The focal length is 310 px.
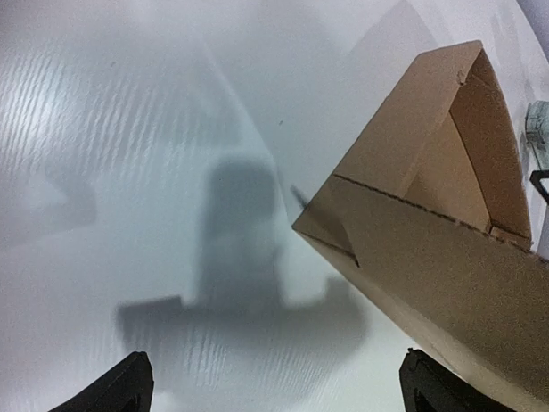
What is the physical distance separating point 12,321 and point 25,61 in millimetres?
138

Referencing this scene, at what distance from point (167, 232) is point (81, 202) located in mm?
48

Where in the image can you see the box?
(451,262)

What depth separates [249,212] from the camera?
175mm

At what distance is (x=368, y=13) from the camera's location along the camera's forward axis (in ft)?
0.63

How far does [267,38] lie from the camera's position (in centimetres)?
16.1

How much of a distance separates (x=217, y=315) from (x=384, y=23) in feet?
0.80

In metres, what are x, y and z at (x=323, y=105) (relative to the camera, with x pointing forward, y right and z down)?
(0.186, 0.031, -0.064)

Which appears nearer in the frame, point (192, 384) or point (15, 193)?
point (15, 193)

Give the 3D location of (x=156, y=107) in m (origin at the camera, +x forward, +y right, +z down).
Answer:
(0.140, -0.059, -0.050)

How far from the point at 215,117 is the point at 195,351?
0.14 m

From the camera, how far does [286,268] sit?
19.4 cm

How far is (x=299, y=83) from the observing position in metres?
0.17

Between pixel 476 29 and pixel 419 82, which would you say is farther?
pixel 476 29

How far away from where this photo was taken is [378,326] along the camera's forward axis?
0.26 meters

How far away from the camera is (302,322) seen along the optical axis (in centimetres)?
21.1

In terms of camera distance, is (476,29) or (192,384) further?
(476,29)

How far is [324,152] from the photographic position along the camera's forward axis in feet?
0.63
